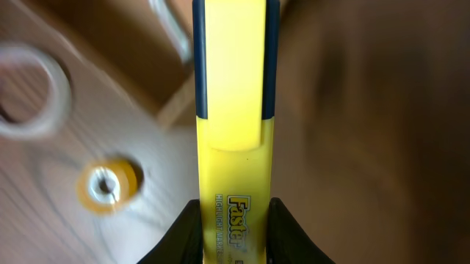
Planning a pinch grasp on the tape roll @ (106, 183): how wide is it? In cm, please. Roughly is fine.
around 7 centimetres
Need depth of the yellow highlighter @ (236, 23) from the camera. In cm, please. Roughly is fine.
around 6 centimetres
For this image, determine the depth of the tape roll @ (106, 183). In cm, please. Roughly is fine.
around 26 centimetres
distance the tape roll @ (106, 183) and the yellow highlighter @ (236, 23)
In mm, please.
around 252 millimetres
